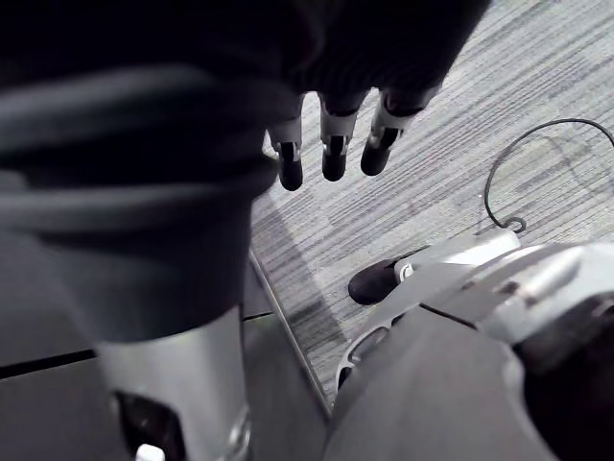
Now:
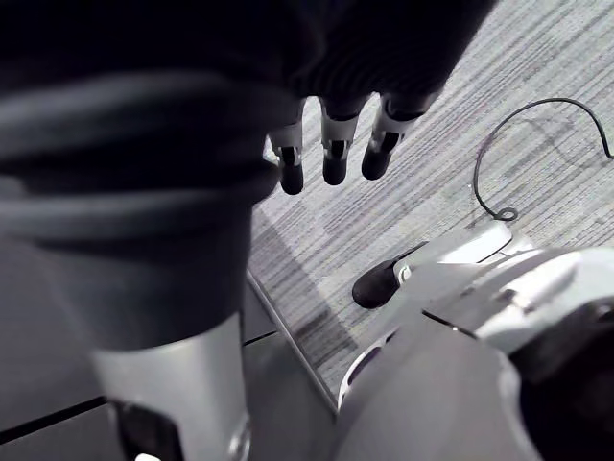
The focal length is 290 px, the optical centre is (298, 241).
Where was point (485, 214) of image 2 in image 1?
[492, 226]
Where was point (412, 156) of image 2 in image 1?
[426, 158]
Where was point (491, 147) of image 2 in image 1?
[507, 160]
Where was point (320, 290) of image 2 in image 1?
[317, 280]
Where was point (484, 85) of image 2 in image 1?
[509, 97]
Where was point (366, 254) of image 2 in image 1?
[368, 250]
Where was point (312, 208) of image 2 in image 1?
[319, 198]
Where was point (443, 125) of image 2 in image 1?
[463, 131]
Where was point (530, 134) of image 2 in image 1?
[547, 153]
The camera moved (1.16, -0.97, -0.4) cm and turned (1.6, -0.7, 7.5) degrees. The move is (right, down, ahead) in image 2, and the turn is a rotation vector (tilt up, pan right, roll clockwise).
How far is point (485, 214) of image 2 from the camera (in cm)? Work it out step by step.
Same point in image 1: (492, 226)
Lens distortion: small
With the camera's turn undone = (492, 226) rotated by (-1.6, 0.7, -7.5) degrees = (494, 208)
Parallax in x = 494 − 485 = 9 px, too small to triangulate
Depth by eye ≈ 53.6 cm
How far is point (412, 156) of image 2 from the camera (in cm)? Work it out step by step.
Same point in image 1: (426, 158)
Lens distortion: small
With the camera's turn undone = (426, 158) rotated by (-1.6, 0.7, -7.5) degrees = (418, 150)
Parallax in x = 418 − 412 = 6 px, too small to triangulate
Depth by eye ≈ 57.9 cm
